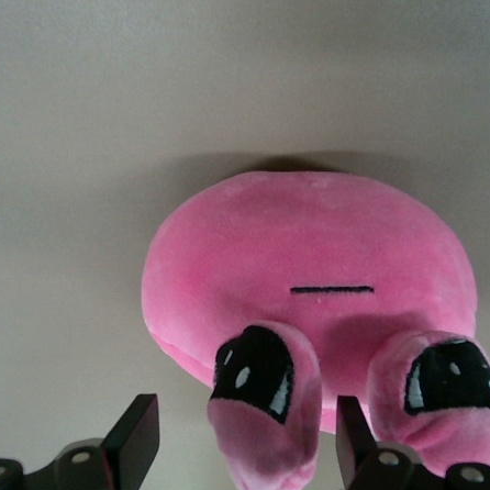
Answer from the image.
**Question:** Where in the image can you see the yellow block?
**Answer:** No yellow block visible.

**Question:** Can you confirm the jaws are lined up with the pink toy seen at <308, 276> to within 3 centimetres? (yes/no)
**Answer:** No.

